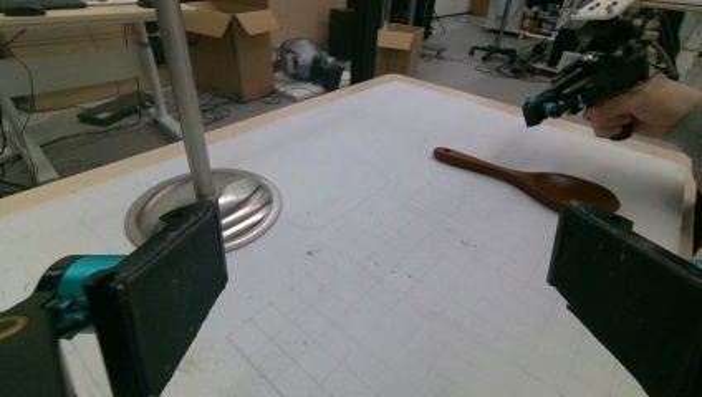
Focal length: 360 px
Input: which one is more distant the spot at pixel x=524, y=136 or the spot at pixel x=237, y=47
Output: The spot at pixel x=237, y=47.
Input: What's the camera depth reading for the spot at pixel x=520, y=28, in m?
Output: 3.79 m.
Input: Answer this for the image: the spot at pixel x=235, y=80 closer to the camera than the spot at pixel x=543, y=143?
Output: No.
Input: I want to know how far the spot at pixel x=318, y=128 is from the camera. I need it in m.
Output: 0.54 m.
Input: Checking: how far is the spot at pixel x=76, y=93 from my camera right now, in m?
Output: 1.95 m.
